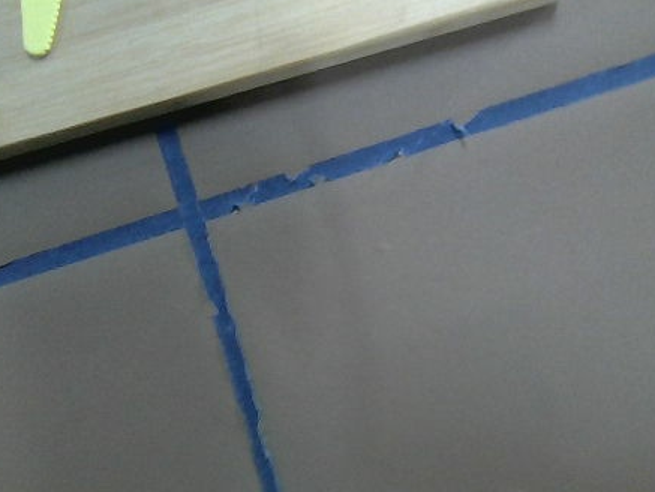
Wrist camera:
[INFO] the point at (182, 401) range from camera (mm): 297
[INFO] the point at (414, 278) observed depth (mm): 289
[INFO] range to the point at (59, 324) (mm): 302
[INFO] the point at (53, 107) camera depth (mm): 286
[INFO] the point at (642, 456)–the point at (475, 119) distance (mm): 155
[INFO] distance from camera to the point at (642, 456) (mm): 280
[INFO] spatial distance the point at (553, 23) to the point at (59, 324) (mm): 244
